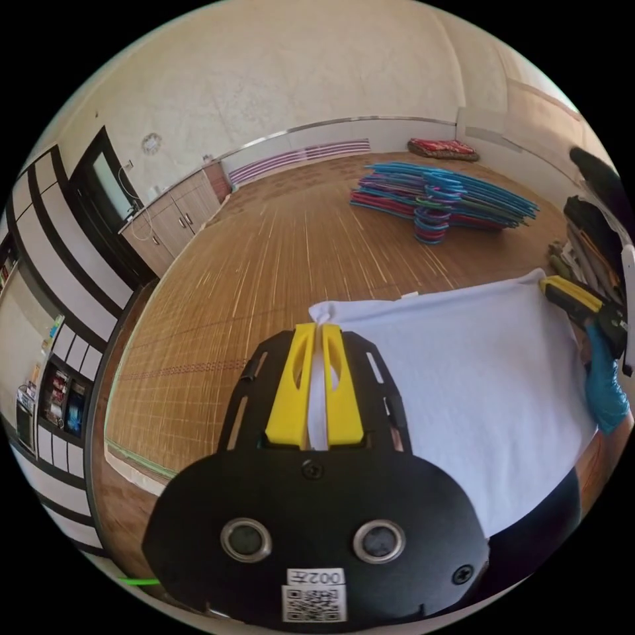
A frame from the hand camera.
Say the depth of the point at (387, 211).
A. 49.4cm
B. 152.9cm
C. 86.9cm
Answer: A
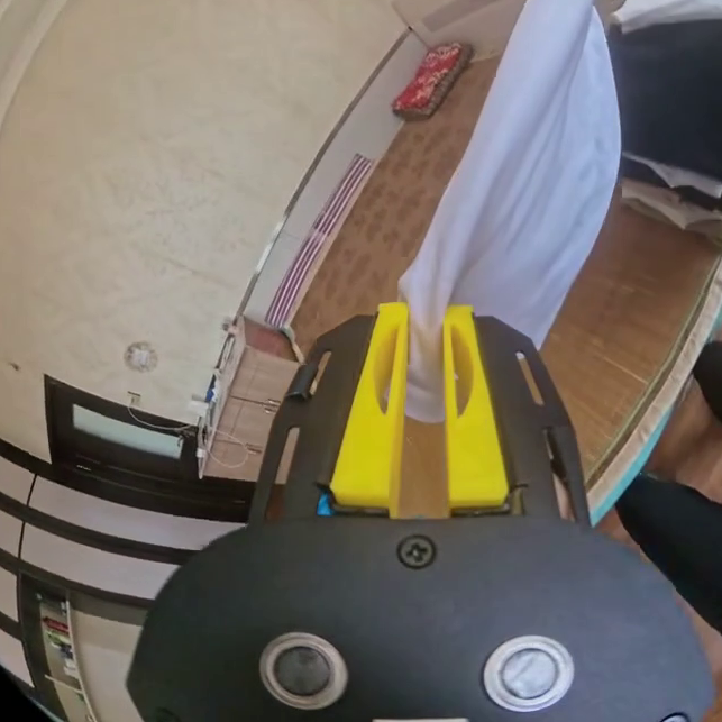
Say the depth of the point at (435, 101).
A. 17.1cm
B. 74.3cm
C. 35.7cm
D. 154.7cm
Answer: D
